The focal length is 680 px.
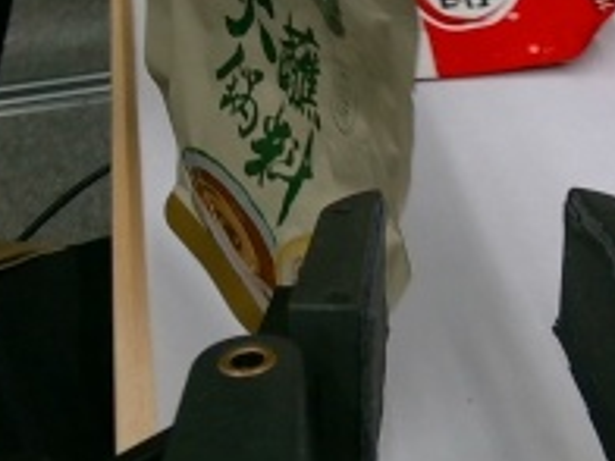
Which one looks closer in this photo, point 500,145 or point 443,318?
point 443,318

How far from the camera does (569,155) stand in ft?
0.952

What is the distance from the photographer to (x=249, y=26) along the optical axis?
15.3 cm

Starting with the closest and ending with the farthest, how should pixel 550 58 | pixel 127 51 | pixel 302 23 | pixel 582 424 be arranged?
pixel 302 23
pixel 582 424
pixel 550 58
pixel 127 51

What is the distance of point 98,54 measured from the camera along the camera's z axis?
4.671 ft

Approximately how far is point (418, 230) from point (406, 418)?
79 mm

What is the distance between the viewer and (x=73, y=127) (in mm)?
1291

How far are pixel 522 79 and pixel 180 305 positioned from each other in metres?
0.192

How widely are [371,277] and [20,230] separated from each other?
3.829ft

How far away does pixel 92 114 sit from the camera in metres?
1.313

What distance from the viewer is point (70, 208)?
3.840 ft

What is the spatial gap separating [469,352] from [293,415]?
0.619 ft

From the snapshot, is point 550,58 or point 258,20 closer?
point 258,20

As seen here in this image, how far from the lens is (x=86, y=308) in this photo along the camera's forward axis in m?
0.383

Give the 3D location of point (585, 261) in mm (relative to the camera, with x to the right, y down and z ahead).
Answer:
(37, 4, 86)

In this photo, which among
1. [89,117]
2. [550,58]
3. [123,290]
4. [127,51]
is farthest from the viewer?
[89,117]

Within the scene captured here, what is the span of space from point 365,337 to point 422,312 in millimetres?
183

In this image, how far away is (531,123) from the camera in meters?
0.304

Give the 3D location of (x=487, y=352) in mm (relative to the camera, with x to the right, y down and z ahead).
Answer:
(65, 44, 238)

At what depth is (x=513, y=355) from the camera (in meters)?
0.236

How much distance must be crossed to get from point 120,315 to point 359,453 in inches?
8.24

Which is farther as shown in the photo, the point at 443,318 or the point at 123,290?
the point at 123,290

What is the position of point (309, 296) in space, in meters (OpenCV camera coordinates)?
(0.000, 0.007, 0.074)
